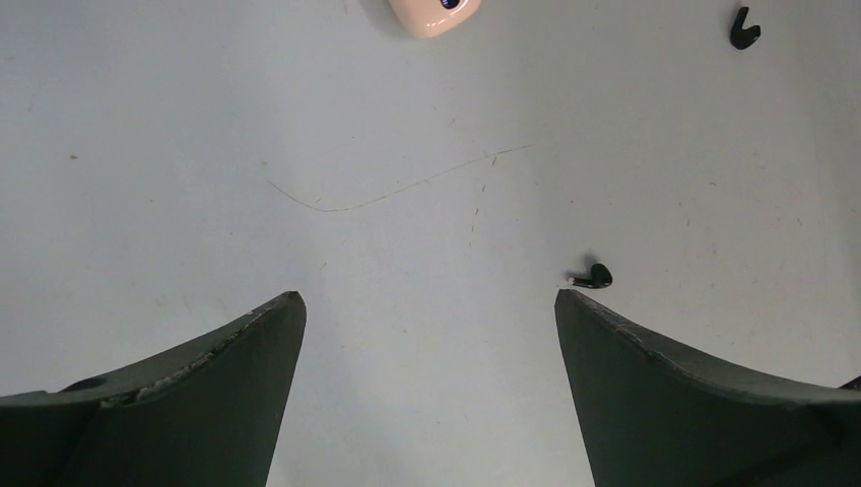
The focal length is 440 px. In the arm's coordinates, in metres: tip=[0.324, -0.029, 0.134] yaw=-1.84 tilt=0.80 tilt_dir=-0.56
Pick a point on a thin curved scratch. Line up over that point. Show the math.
Thin curved scratch: at (406, 188)
Where the gripper would land: (372, 253)
Offset right in the image ≈ 0.021 m
Offset up in the image ≈ 0.039 m
Image right, in the arm's axes = (cos(yaw), sin(yaw)) = (cos(-1.84), sin(-1.84)) = (-0.266, -0.964)
Image up, in the arm's axes = (-sin(yaw), cos(yaw)) = (0.964, -0.266)
Move = offset right × image right + offset up × image up = 0.021 × (-0.266, -0.964) + 0.039 × (0.964, -0.266) = (0.032, -0.031) m
Target = tip + move = (0.324, -0.029) + (0.032, -0.031) = (0.356, -0.060) m
Distance to move = √(0.032² + (-0.031)²) = 0.045 m
Lined up already (within 0.02 m)? 0.045 ≥ 0.02, so no
